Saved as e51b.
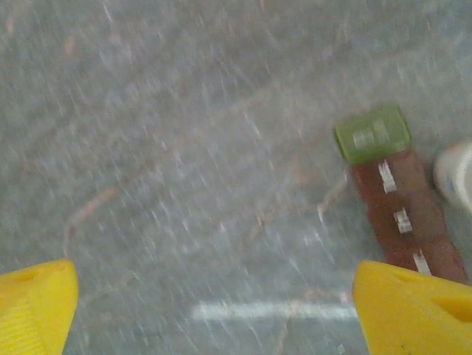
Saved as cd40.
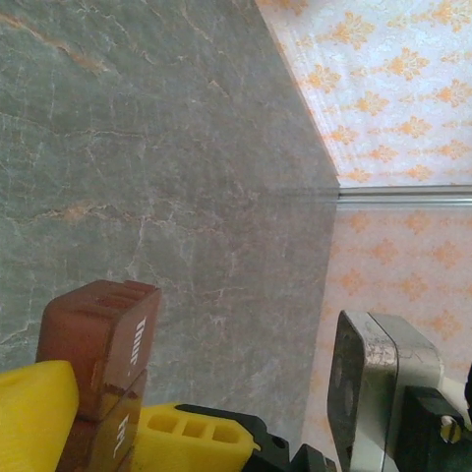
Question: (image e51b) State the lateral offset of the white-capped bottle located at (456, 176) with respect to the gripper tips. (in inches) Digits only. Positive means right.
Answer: +5.6

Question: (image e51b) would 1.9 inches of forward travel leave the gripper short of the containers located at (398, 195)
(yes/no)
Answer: yes

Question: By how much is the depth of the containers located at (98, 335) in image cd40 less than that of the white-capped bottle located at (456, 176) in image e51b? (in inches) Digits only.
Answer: 3.7

